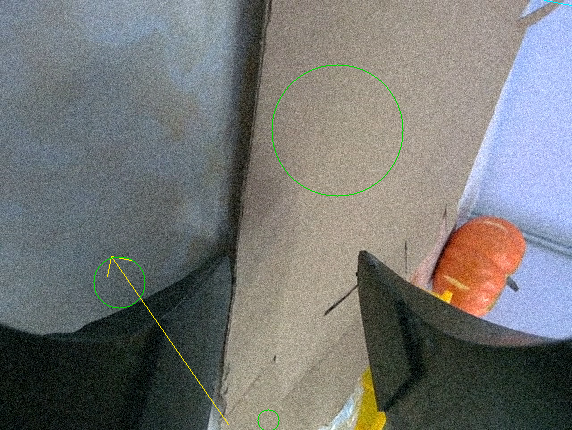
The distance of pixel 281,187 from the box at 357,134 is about 0.072 metres.
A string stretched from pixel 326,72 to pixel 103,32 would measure 0.098 metres.
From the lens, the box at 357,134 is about 0.208 metres away.
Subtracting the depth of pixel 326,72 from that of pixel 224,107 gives -0.037 metres.
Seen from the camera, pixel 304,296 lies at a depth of 0.237 metres.
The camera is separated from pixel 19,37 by 0.071 metres.
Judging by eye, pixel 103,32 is 0.082 metres from the camera.
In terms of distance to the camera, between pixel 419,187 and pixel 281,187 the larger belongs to pixel 419,187.
